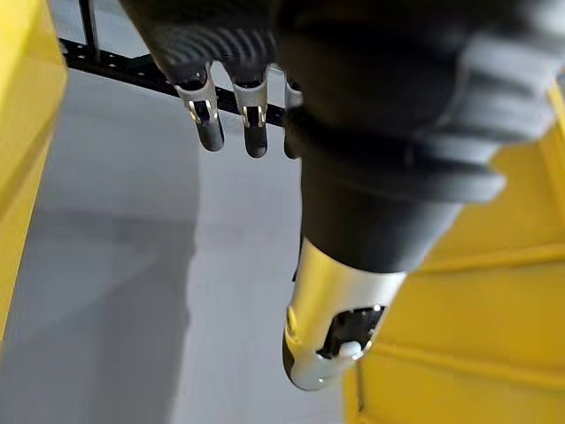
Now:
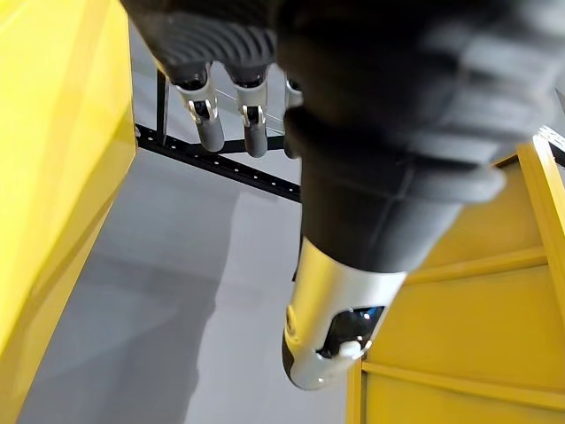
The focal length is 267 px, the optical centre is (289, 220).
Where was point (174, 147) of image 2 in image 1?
[113, 65]
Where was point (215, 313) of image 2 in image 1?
[197, 255]
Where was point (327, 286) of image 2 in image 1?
on the gripper
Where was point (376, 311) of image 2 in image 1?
on the gripper
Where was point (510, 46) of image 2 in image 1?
on the gripper
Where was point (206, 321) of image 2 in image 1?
[189, 264]
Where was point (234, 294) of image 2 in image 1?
[214, 234]
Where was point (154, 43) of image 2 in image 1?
on the gripper
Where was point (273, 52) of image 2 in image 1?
on the gripper
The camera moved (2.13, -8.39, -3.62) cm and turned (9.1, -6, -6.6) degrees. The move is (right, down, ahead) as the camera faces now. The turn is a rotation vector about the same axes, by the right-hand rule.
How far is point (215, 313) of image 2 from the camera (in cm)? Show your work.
Match in image 1: (197, 255)
Lens distortion: small
With the camera's turn undone = (197, 255) rotated by (-9.1, 6, 6.6) degrees = (219, 288)
Shift in y = 288 − 313 = -25 px
Pixels from centre = 288 − 220 = 68 px
Depth = (focal length × move down − pixels from centre × move ahead) / shift = (267 × (-8.39) − 68 × (-3.62)) / (-25) = (-2240.13 − (-246.16)) / (-25) = -1993.97 / (-25) = 79.8 cm
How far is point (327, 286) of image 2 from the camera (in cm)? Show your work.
Match in image 1: it moves with the camera, so can't triangulate
Depth ≈ 7.5 cm
